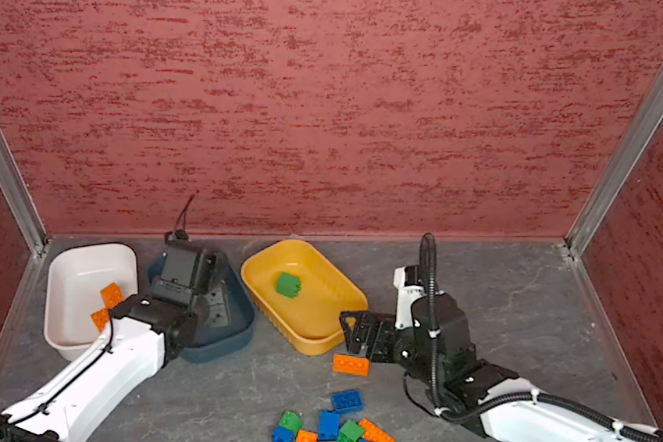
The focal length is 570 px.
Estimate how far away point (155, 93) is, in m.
0.995
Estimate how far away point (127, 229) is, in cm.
126.7
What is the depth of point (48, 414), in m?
0.489
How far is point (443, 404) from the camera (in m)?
0.674
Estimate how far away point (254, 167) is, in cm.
112.1
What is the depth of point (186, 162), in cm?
111.7
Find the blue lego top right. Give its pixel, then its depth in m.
(343, 401), 0.975 m
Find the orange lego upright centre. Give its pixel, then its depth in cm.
(305, 440), 94.2 cm
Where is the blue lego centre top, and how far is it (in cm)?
(328, 424), 94.8 cm
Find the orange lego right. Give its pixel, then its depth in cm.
(384, 441), 93.4 cm
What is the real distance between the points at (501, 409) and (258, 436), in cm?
45.5
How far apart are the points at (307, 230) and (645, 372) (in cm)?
71.7
